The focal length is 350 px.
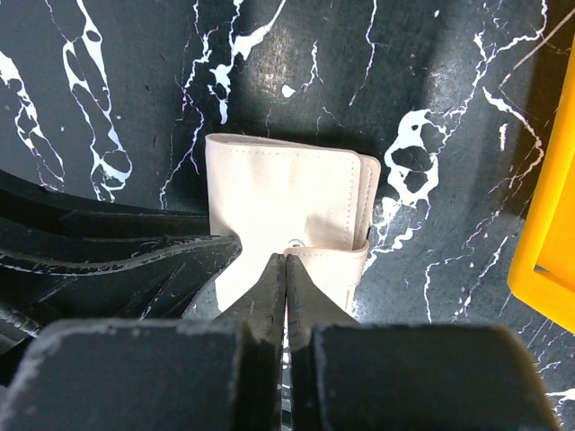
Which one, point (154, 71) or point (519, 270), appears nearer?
point (519, 270)

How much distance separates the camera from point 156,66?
0.536 ft

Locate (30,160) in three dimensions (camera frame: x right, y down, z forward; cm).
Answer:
(-15.7, -3.6, 21.0)

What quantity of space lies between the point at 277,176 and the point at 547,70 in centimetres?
11.0

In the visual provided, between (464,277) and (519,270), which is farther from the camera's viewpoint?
(464,277)

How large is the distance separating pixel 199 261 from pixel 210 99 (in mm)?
76

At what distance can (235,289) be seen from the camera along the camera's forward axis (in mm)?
200

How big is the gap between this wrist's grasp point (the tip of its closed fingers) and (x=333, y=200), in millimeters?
35

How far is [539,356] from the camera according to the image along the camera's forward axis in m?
0.185

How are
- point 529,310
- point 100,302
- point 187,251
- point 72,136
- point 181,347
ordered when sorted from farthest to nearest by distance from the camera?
1. point 72,136
2. point 529,310
3. point 187,251
4. point 100,302
5. point 181,347

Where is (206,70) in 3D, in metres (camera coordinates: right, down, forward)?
(-0.038, -0.067, 0.159)

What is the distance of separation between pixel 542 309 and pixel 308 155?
10.6 cm

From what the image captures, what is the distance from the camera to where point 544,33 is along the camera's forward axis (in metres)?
0.123

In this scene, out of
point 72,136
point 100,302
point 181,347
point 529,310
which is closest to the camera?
point 181,347

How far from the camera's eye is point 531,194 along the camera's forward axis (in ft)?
0.487

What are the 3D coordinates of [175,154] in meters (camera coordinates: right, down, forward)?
(-0.060, -0.034, 0.183)

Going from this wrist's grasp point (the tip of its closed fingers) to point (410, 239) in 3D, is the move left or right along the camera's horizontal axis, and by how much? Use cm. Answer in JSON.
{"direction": "right", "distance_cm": 6.0}

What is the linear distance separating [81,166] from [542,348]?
27.3cm

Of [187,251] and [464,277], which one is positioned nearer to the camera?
[187,251]

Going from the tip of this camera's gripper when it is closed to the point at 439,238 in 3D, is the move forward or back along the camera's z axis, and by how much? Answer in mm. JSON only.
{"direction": "forward", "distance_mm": 19}

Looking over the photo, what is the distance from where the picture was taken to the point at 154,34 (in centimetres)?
15.7

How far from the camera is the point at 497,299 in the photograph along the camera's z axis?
175 mm

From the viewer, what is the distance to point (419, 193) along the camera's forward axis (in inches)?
6.32

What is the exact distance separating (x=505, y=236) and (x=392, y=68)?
91 mm

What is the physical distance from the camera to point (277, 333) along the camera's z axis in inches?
2.87

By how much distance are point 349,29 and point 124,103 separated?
4.54 inches

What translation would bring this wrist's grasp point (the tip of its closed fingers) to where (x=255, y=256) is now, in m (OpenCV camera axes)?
(-0.017, 0.000, 0.034)
